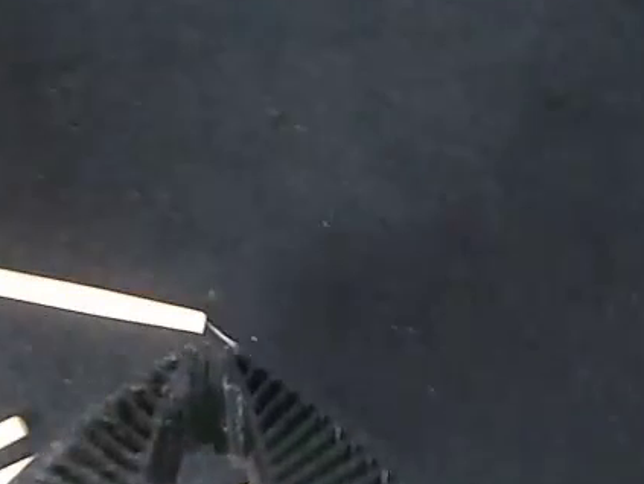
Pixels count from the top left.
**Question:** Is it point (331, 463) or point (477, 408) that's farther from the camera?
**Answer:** Point (477, 408)

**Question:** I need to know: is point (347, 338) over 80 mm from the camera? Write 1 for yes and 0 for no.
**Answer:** 1

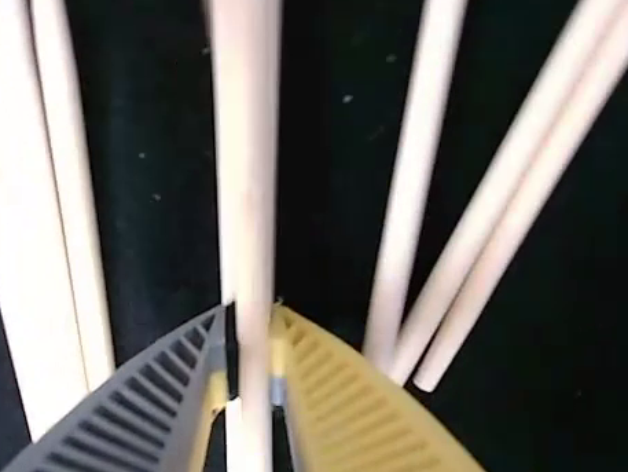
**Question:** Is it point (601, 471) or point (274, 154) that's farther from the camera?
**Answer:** Point (601, 471)

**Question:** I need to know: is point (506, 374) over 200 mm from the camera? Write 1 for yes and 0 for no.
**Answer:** 0

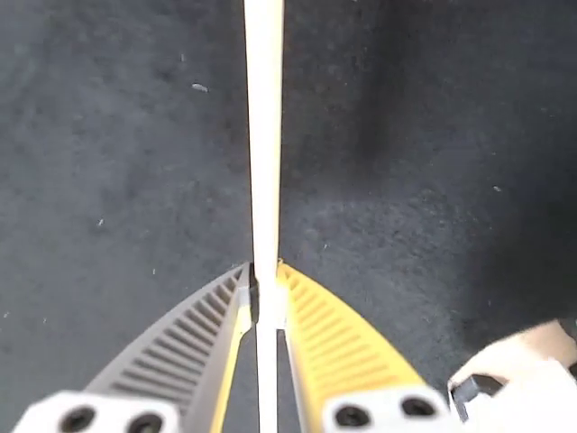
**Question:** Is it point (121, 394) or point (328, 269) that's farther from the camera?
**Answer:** Point (328, 269)

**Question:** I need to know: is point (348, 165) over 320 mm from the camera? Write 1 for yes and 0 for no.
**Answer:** 0

